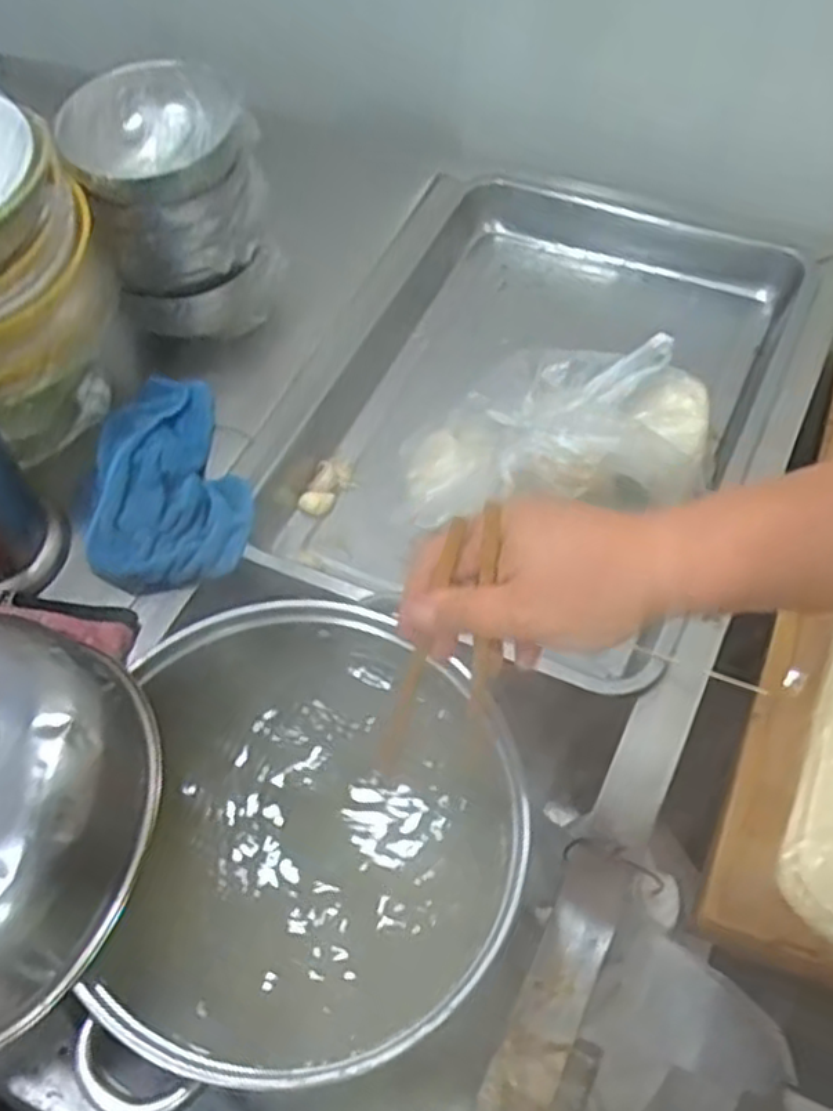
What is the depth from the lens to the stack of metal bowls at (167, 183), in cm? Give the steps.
Edges: (124, 65), (246, 334)
Real span across the view ≈ 24.3 cm
Apparent span = √((246 − 124)² + (334 − 65)²) = 295 px
Focal length ≈ 930 px
Depth = focal length × real span / apparent span = 930 × 24.3 / 295 = 76.6 cm
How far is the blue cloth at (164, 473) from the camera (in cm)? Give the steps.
Edges: (165, 379), (165, 591)
Real span across the view ≈ 16.3 cm
Apparent span = 591 − 379 = 212 px
Depth = focal length × real span / apparent span = 930 × 16.3 / 212 = 71.5 cm
